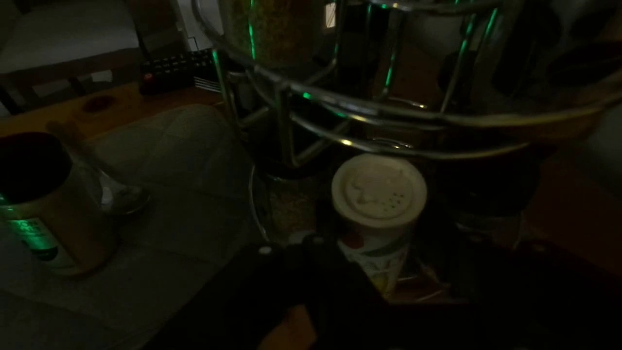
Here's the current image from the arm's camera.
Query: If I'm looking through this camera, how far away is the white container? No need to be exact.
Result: approximately 149 millimeters
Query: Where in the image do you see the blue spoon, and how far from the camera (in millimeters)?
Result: blue spoon not visible
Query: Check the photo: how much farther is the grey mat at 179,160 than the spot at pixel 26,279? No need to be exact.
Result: approximately 66 millimeters
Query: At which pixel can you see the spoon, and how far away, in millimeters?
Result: 121,194, 262 millimeters
